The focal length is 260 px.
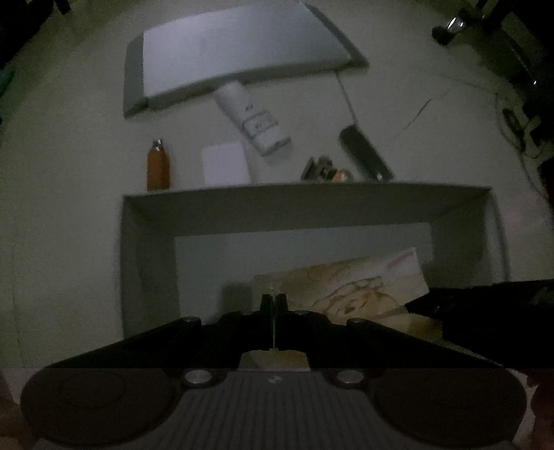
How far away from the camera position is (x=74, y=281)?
10.56 inches

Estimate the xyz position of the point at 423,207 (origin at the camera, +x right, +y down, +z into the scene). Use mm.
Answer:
(164, -28, 256)

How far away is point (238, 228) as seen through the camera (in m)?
0.276

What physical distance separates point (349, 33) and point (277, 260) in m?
0.499

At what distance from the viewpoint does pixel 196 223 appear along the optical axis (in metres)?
0.247

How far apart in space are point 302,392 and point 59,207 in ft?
1.374

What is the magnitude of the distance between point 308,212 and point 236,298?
0.123m

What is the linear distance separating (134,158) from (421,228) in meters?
0.409

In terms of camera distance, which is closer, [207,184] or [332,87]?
[207,184]

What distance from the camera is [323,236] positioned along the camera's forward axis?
301 millimetres

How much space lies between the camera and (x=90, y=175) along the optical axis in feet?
0.989

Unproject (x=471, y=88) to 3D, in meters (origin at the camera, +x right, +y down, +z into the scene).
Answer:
(0.480, -0.358, 0.429)

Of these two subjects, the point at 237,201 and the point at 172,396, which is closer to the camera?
the point at 172,396

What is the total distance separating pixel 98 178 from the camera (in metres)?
0.302

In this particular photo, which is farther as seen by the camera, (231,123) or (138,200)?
(231,123)

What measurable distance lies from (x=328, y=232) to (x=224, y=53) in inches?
13.11

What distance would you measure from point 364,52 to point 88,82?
1.829 ft

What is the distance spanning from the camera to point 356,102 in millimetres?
361

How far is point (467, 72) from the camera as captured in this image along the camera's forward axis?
0.450 m

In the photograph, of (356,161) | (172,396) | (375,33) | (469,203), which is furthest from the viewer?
(375,33)

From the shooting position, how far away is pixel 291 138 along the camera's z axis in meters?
0.334

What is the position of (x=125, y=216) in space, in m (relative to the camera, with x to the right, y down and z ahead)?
(-0.116, -0.013, 0.173)

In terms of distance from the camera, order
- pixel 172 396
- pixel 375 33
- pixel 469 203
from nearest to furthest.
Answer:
1. pixel 172 396
2. pixel 469 203
3. pixel 375 33
